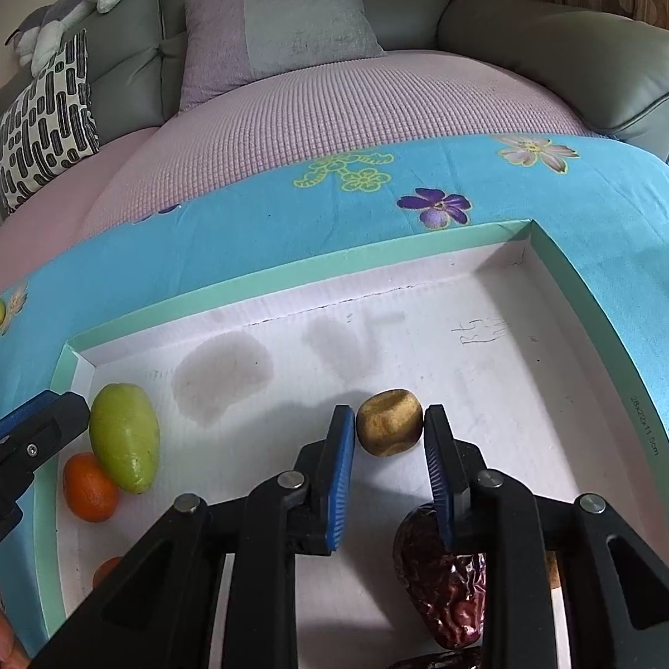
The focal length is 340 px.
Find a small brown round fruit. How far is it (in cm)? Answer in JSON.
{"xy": [388, 418], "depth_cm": 11.6}
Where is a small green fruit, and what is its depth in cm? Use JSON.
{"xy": [125, 436], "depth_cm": 11.0}
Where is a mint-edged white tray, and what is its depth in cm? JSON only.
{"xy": [481, 320], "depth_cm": 16.2}
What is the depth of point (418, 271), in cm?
17.2
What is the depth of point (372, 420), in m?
0.116
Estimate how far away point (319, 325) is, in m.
0.169
